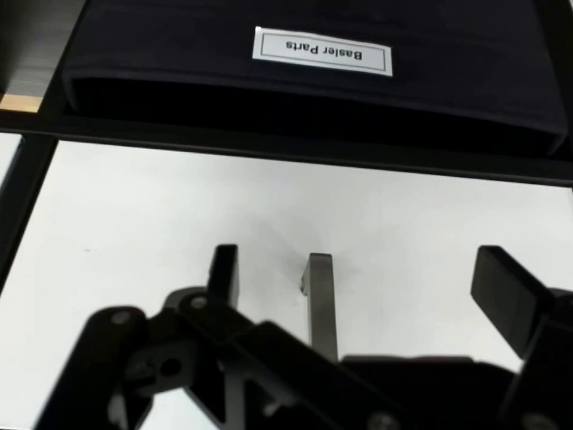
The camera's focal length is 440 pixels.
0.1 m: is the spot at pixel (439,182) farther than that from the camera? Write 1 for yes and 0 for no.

1

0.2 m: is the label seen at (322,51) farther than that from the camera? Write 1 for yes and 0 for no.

1

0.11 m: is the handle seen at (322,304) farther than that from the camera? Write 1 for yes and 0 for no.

1

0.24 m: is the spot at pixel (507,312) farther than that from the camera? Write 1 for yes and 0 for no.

0

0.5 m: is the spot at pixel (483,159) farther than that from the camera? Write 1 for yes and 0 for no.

0

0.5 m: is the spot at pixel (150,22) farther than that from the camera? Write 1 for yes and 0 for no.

0

